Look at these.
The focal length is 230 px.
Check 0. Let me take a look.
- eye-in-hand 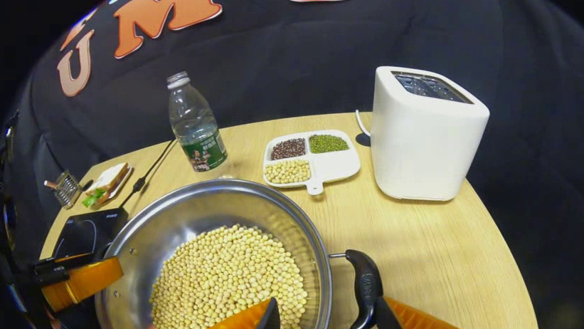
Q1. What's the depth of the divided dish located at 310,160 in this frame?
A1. 14.3 in.

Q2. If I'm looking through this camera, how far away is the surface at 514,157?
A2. 17.1 in.

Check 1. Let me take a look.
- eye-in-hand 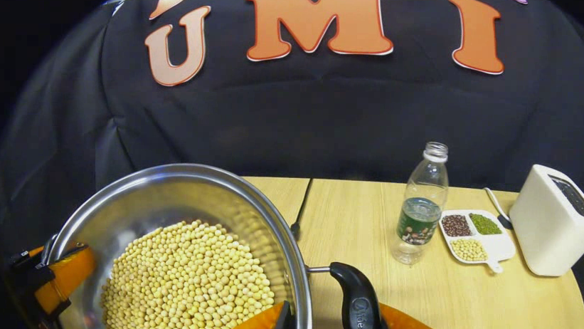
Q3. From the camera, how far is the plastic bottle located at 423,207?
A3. 10.3 in.

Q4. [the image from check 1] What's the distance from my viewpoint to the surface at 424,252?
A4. 11.5 in.

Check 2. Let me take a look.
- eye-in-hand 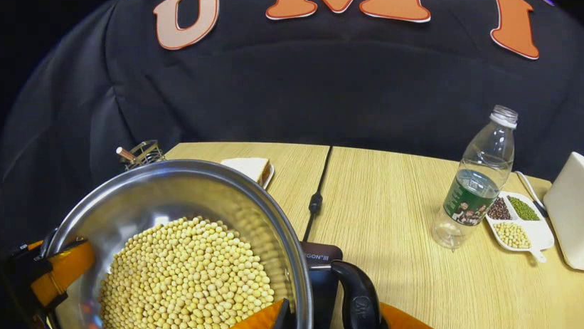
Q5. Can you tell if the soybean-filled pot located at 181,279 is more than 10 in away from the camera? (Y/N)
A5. N.

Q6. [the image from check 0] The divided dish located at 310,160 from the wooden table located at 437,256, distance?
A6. 9.6 in.

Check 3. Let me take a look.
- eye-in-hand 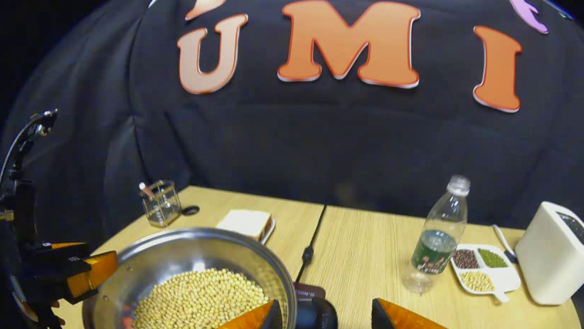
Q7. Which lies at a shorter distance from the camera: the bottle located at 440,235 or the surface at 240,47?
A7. The bottle located at 440,235.

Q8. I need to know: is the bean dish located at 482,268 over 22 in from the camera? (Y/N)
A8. N.

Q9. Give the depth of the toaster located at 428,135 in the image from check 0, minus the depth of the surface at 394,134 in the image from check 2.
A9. -13.3 in.

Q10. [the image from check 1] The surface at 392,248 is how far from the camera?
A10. 12.7 in.

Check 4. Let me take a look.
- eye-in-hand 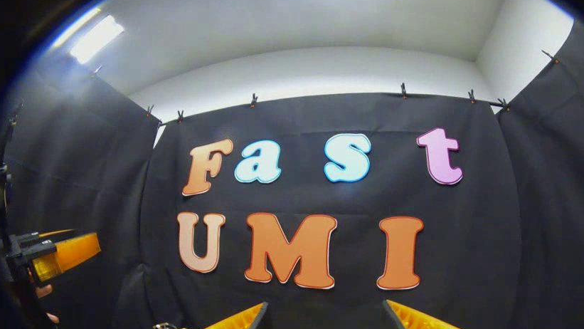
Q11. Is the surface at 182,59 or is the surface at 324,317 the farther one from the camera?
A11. The surface at 182,59.

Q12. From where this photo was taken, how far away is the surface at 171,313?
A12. 30.2 in.

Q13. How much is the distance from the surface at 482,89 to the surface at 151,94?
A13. 148.4 in.

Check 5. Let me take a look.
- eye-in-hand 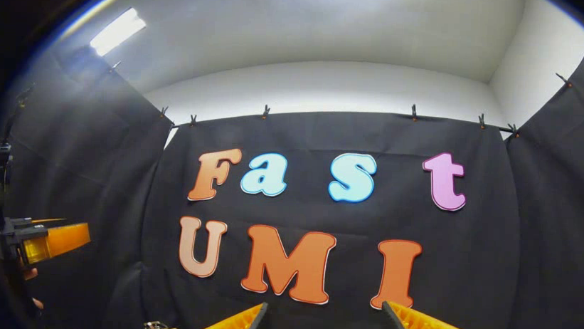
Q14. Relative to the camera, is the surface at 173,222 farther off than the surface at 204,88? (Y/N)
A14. N.

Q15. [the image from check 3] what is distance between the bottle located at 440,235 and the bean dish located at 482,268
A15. 7.3 in.

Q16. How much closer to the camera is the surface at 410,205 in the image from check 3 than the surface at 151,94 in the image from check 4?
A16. 70.8 in.

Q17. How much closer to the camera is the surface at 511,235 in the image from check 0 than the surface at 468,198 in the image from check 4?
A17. 9.3 in.

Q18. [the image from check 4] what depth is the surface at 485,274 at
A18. 21.0 in.

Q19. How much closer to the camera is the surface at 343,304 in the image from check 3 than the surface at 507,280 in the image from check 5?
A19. 5.9 in.

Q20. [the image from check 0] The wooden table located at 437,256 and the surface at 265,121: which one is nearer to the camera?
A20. The wooden table located at 437,256.

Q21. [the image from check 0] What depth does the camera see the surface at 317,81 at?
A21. 23.4 in.

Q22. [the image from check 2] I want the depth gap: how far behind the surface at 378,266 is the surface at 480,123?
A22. 8.1 in.

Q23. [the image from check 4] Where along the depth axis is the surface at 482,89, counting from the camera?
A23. 65.7 in.

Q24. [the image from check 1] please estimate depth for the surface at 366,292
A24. 3.8 in.

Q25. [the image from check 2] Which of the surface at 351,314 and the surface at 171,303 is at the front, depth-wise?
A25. The surface at 351,314.

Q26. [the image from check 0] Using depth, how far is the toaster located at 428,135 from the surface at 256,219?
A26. 8.7 in.

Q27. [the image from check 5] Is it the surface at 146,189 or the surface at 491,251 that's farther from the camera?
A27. The surface at 146,189.

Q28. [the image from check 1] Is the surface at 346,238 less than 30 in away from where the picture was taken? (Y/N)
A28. Y.

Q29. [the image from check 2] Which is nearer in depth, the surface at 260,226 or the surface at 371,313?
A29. The surface at 371,313.

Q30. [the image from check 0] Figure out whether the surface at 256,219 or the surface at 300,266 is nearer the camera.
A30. The surface at 300,266.

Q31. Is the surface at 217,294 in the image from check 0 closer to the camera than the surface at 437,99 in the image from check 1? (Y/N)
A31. Y.

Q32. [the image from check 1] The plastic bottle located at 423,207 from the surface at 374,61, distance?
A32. 16.9 in.

